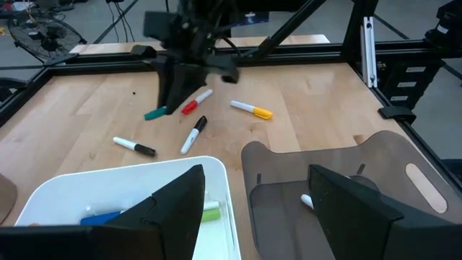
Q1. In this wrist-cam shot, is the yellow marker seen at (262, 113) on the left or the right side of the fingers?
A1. Right.

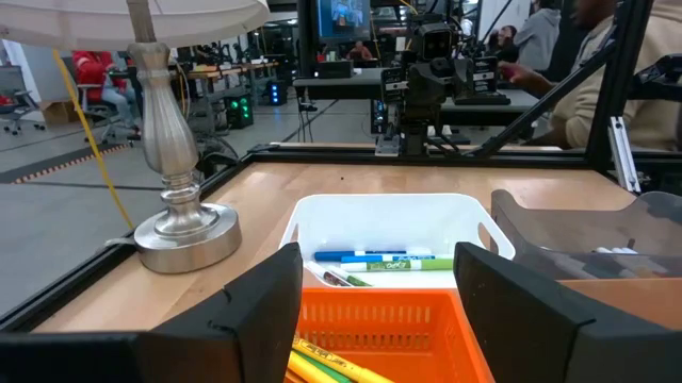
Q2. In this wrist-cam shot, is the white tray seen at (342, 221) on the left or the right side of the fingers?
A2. Left.

